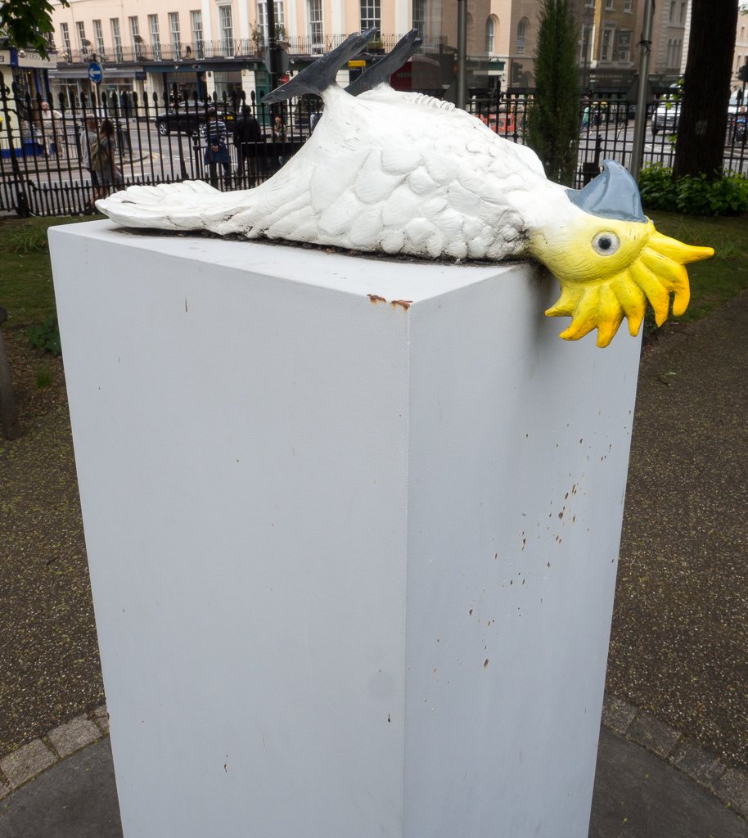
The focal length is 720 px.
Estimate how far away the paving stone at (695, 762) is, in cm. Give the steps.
Edges: (677, 748), (718, 778)
True span ≈ 17.1 cm
Span in pixels = sqrt((718 - 677)^2 + (778 - 748)^2) = 51 px
Distance from the camera = focal length * true span / span in pixels = 720 * 17.1 / 51 = 241.4 cm
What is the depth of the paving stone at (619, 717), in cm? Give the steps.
Edges: (604, 700), (635, 716)
True span ≈ 13.0 cm
Span in pixels = sqrt((635 - 604)^2 + (716 - 700)^2) = 35 px
Distance from the camera = focal length * true span / span in pixels = 720 * 13.0 / 35 = 267.4 cm
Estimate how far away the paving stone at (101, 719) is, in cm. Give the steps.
Edges: (99, 706), (105, 733)
True span ≈ 10.3 cm
Span in pixels = sqrt((105 - 99)^2 + (733 - 706)^2) = 28 px
Distance from the camera = focal length * true span / span in pixels = 720 * 10.3 / 28 = 264.9 cm
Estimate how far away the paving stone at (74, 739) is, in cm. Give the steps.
Edges: (53, 746), (95, 724)
True span ≈ 16.7 cm
Span in pixels = sqrt((95 - 53)^2 + (746 - 724)^2) = 47 px
Distance from the camera = focal length * true span / span in pixels = 720 * 16.7 / 47 = 255.8 cm
